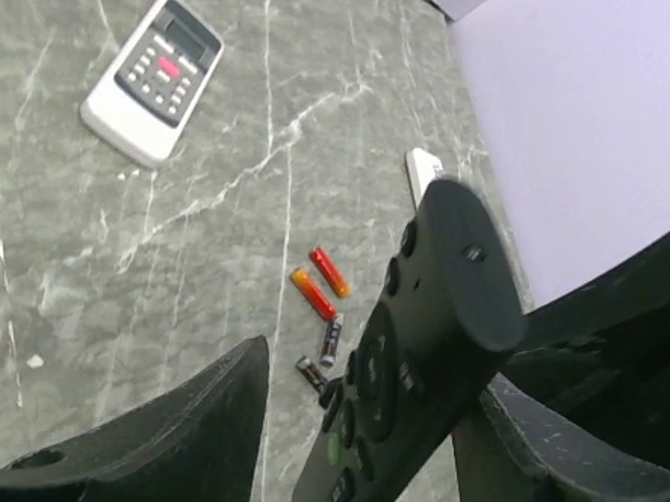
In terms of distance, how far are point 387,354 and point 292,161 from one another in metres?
0.38

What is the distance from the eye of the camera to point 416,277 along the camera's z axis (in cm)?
10.8

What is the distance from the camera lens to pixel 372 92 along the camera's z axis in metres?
0.61

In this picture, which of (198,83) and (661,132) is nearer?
(198,83)

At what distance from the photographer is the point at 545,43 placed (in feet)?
2.56

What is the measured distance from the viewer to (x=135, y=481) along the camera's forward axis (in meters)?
0.07

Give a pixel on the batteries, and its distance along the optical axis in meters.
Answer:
(310, 289), 0.428 meters

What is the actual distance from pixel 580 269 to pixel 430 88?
11.56 inches

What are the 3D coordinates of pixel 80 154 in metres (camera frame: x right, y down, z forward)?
(-0.142, -0.053, 0.346)

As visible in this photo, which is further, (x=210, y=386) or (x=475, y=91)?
(x=475, y=91)

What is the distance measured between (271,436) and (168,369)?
79 mm

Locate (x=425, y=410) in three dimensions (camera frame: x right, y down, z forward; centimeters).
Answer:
(1.6, 2.9, 10.4)

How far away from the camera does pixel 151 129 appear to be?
36.9 cm

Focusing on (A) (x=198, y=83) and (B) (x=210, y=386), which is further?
(A) (x=198, y=83)

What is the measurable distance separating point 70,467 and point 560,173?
76.7cm

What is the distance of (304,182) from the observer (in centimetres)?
48.0

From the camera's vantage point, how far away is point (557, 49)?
769 millimetres

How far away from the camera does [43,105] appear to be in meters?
0.34
